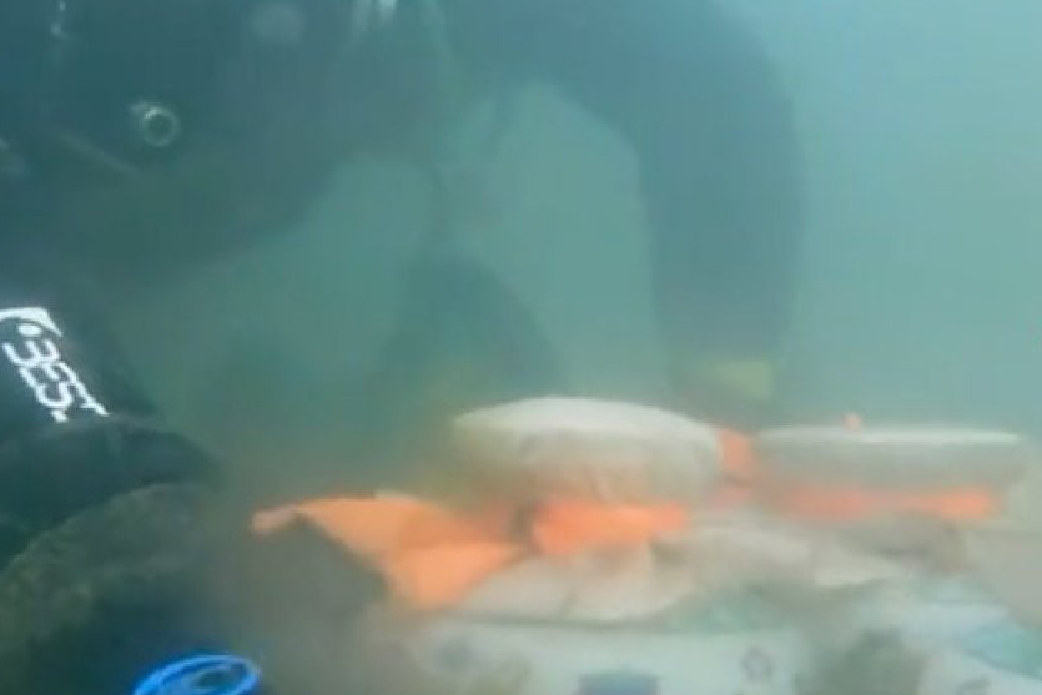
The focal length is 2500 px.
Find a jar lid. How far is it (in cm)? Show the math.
Location: (588, 451)
Opposite edges: (451, 438), (721, 462)
Size in the image = √((721 − 451)² + (462 − 438)²) = 271 px
Real size ≈ 10.7 cm
Depth = focal length × real size / size in the image = 2500 × 10.7 / 271 = 98.7 cm
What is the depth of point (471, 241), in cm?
118.1
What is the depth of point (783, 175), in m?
1.216
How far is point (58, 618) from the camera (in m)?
0.849
